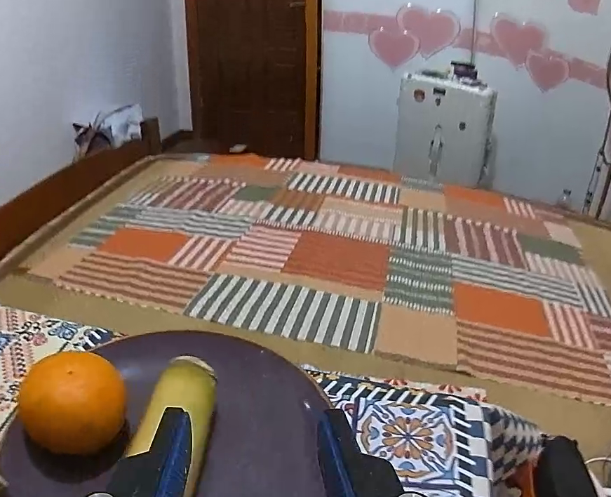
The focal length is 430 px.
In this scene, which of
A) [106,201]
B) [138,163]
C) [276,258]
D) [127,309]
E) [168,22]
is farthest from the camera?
[168,22]

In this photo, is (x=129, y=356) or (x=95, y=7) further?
(x=95, y=7)

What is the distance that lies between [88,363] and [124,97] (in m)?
2.293

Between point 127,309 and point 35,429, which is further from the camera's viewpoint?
point 127,309

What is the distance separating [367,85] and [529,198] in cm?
94.3

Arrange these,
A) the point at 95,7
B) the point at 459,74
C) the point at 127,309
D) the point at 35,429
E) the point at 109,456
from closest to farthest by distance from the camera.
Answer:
the point at 35,429 → the point at 109,456 → the point at 127,309 → the point at 459,74 → the point at 95,7

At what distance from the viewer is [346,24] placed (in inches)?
71.74

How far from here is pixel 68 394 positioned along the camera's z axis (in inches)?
7.39

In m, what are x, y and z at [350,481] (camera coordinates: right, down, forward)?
(0.011, 0.048, 0.081)

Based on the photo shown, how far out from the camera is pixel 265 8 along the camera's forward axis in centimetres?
236.5

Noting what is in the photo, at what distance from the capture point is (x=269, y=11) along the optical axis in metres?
2.373

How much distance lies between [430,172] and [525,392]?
50.00 inches

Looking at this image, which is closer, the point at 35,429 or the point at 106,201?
the point at 35,429

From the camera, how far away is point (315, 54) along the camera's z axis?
6.137 feet

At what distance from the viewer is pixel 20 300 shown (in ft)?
2.144

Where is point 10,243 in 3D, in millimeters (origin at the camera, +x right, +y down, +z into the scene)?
(-632, -34, 786)

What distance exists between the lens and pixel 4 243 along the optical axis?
2.524 feet

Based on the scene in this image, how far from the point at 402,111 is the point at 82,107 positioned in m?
1.427

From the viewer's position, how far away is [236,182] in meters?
1.138

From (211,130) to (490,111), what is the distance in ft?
6.168

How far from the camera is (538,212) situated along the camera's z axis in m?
1.131

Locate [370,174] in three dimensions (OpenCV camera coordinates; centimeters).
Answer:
(19.0, -21.6, 124.2)

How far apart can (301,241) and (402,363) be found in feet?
1.192
